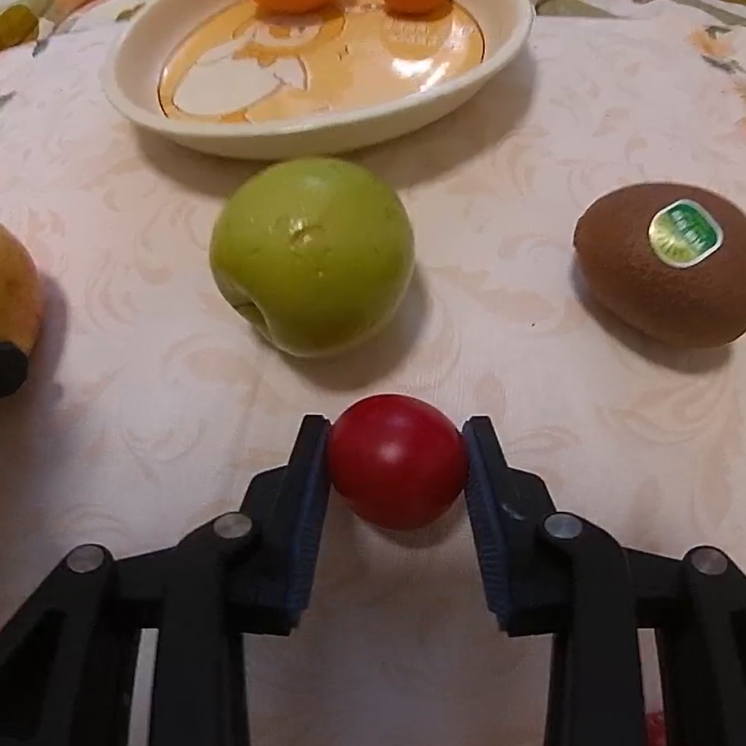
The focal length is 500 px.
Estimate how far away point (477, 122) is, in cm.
19.5
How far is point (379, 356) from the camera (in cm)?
14.7
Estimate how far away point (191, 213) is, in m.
0.177
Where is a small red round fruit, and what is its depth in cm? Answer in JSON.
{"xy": [399, 464], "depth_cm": 10.4}
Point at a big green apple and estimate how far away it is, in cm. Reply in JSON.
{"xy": [313, 246], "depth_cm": 11.1}
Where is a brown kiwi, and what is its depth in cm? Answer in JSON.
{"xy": [704, 304], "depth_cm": 11.7}
